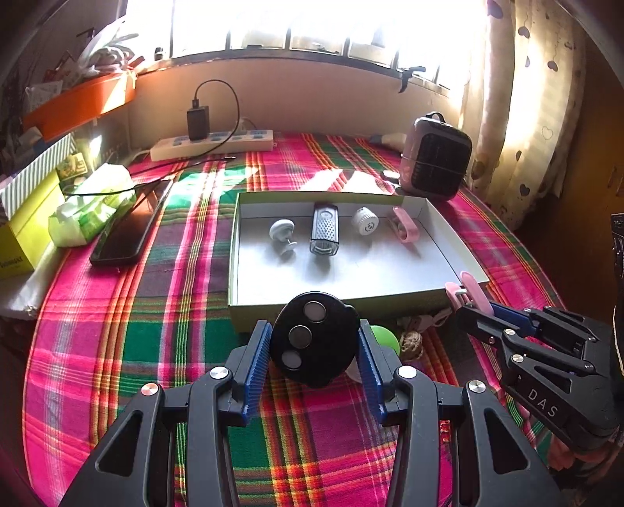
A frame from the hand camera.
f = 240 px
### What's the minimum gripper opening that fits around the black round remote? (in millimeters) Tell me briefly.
Edge to edge, the black round remote spans 42 mm.

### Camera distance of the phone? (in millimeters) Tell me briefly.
The depth at the phone is 227 mm.

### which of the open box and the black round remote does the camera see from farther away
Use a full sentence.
For the open box versus the black round remote, the deeper object is the open box.

